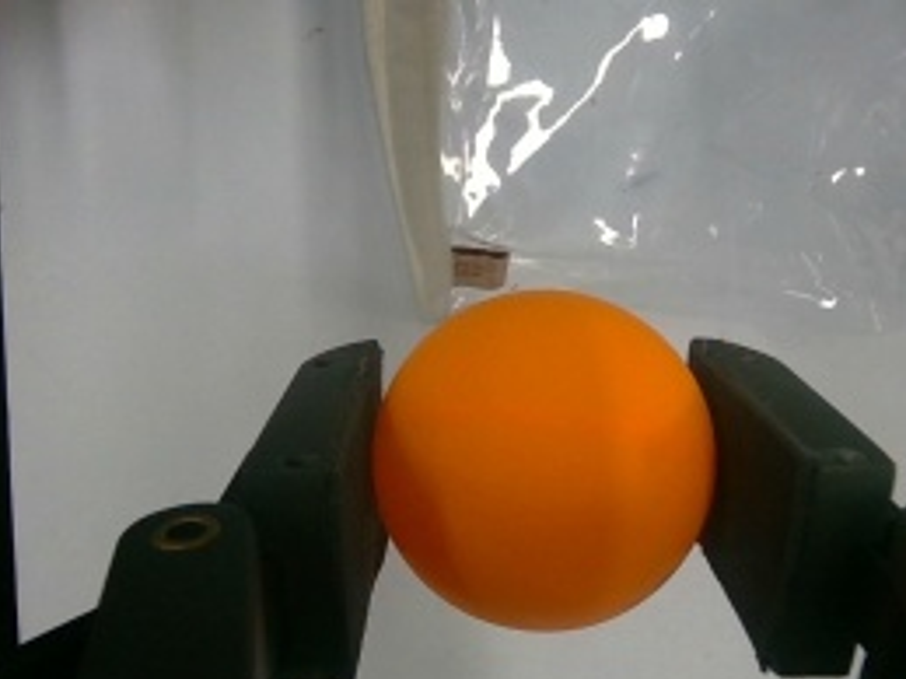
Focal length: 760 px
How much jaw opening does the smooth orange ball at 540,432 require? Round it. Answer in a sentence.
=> The smooth orange ball at 540,432 is roughly 0.04m across.
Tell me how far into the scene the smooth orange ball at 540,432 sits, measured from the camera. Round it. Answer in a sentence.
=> Looking through the camera, the smooth orange ball at 540,432 is about 0.09m away.
